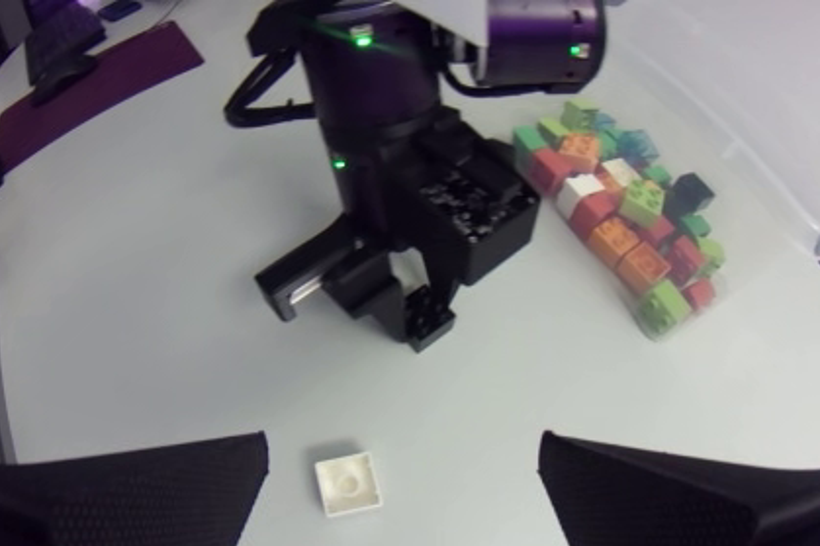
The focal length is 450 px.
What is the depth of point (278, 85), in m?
0.437
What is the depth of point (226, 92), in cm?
43.0
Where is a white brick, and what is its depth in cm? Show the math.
Position in the image: (349, 480)
Edges: (320, 490), (376, 478)
Size in pixels = sqrt((376 - 320)^2 + (490 - 478)^2) = 57 px
True size ≈ 3.2 cm
Distance from the camera = focal length * true size / size in pixels = 450 * 3.2 / 57 = 25.3 cm
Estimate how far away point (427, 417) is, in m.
0.275
